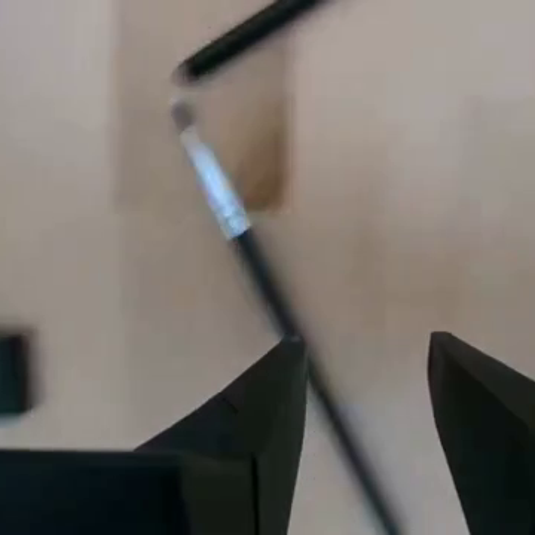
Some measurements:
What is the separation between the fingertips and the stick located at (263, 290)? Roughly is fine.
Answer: Around 0.04 metres to the stick located at (263, 290).
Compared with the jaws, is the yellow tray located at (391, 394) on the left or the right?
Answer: I can't find the yellow tray in this picture.
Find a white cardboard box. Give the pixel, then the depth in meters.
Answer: I don't see a white cardboard box.
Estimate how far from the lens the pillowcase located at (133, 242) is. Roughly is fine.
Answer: This photo doesn't show any pillowcase.
